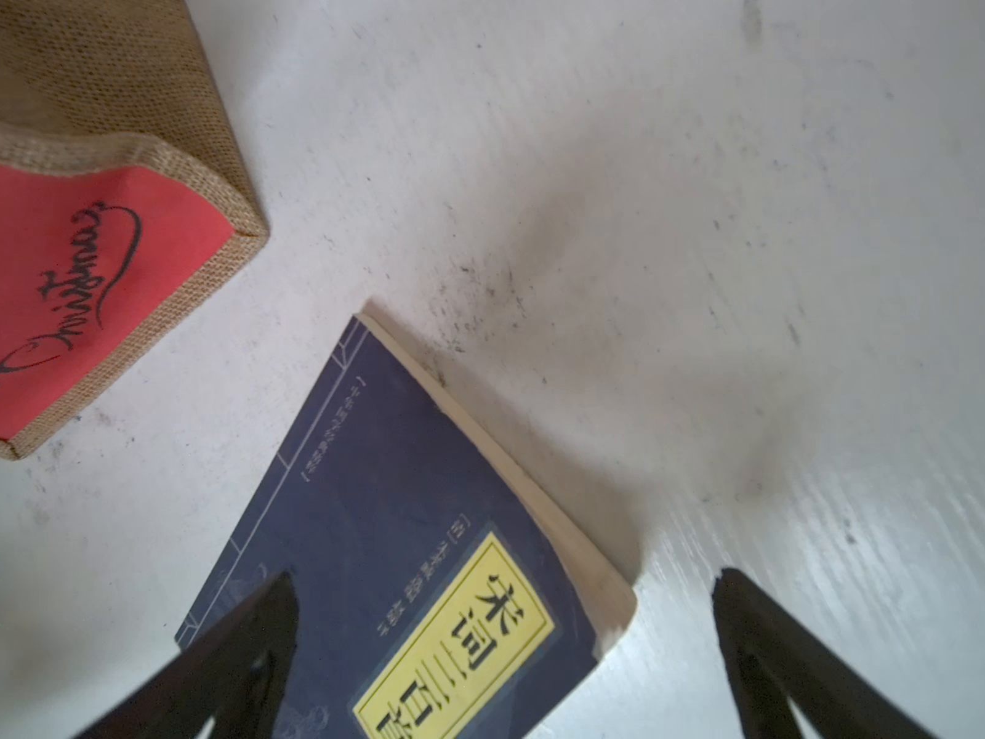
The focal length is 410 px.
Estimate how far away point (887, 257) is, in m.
0.105
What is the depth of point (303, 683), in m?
0.179
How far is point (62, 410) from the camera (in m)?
0.238
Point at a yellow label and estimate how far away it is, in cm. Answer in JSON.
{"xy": [484, 627], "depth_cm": 14.7}
